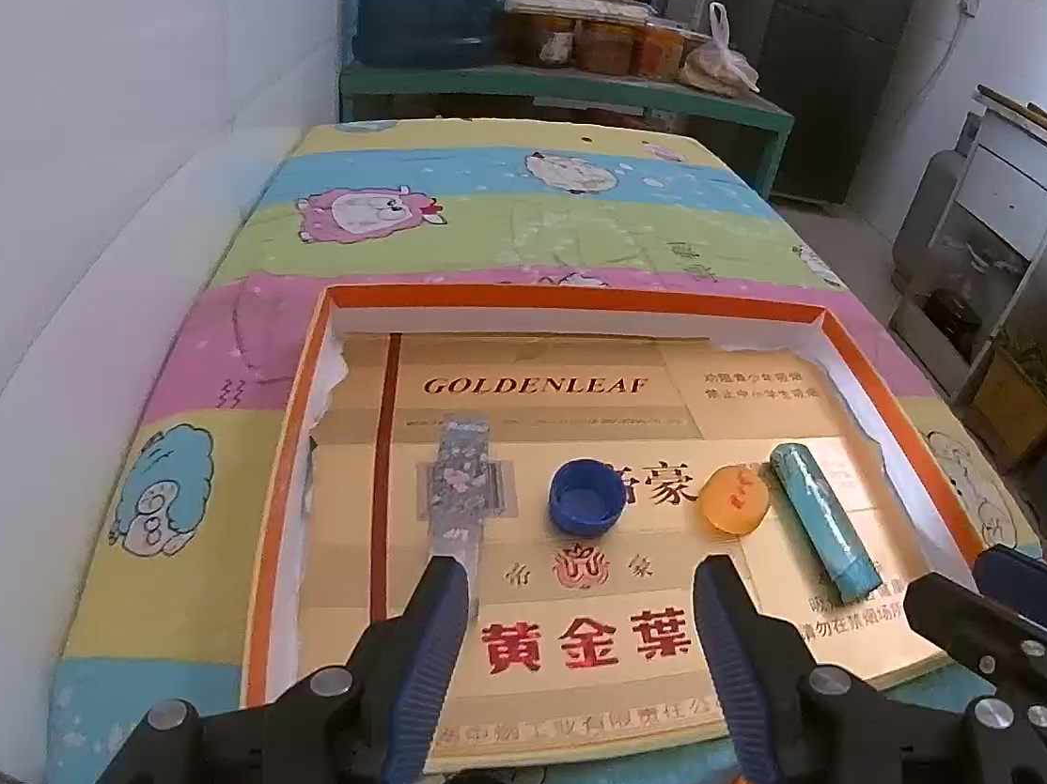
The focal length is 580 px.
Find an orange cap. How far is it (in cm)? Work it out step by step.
Location: (735, 502)
Endpoints: (707, 478), (761, 519)
Apparent size = √((761 - 707)² + (519 - 478)²) = 68 px
Physical size ≈ 2.9 cm
Depth = focal length × physical size / apparent size = 580 × 2.9 / 68 = 24.7 cm
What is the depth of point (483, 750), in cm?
16.4
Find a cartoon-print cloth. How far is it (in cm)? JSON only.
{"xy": [498, 207], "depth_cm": 43.8}
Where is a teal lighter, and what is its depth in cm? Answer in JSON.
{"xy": [822, 521], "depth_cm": 24.0}
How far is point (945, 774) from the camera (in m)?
0.06
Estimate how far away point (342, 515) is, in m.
0.21
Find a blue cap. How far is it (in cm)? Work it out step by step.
Location: (587, 498)
Endpoints: (548, 499), (628, 499)
Apparent size = 628 - 548 = 80 px
Physical size ≈ 3.2 cm
Depth = focal length × physical size / apparent size = 580 × 3.2 / 80 = 23.2 cm
